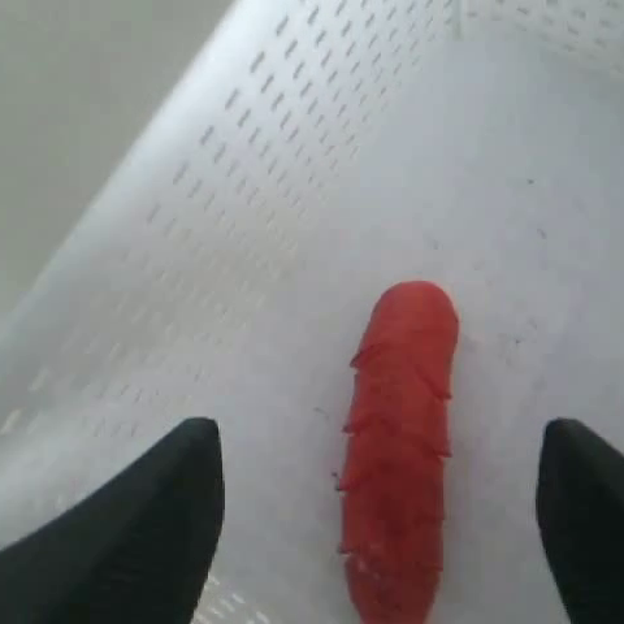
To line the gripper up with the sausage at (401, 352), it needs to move 0.5 centimetres to the right.
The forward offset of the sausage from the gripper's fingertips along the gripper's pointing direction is 6.0 centimetres.
